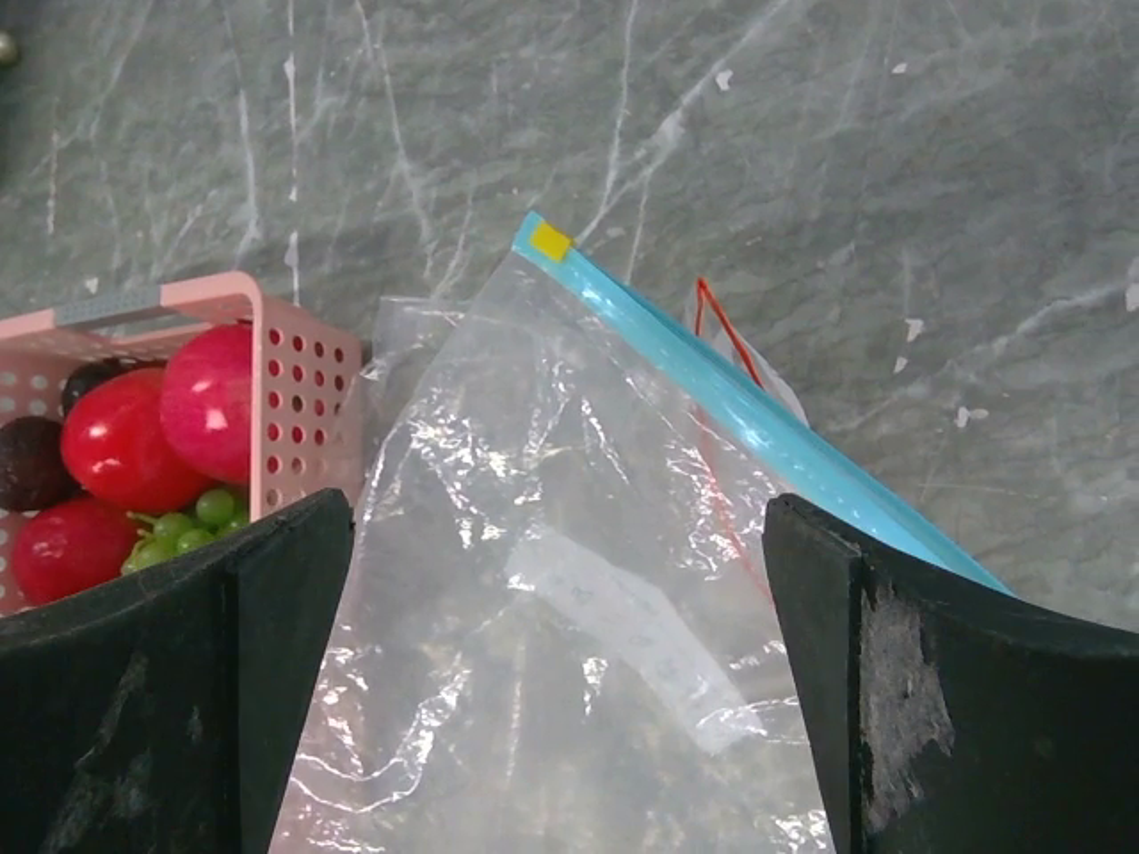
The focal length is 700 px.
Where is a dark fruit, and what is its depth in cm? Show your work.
Position in the image: (38, 481)
Endpoints: (39, 417), (39, 509)
Span in the image = 509 - 417 = 92 px
Real span ≈ 4.9 cm
Distance = focal length · real span / span in the image = 700 · 4.9 / 92 = 37.3 cm
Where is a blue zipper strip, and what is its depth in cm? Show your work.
Position in the image: (808, 463)
Endpoints: (739, 441), (772, 400)
Span in the image = √((772 - 739)² + (441 - 400)²) = 53 px
Real span ≈ 1.7 cm
Distance = focal length · real span / span in the image = 700 · 1.7 / 53 = 22.5 cm
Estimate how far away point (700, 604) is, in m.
0.31
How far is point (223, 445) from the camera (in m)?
0.33
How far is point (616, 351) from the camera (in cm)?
32.4
